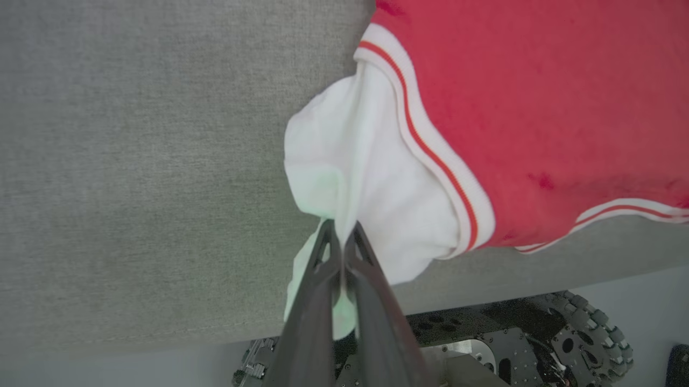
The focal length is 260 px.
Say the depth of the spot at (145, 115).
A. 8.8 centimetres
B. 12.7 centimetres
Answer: B
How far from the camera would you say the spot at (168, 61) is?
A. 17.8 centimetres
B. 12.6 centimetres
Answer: B
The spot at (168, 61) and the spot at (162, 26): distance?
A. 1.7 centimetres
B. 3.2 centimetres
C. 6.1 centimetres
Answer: A
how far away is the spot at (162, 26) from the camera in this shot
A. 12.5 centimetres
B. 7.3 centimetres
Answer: A
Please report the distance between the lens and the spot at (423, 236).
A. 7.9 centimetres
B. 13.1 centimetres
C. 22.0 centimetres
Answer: B
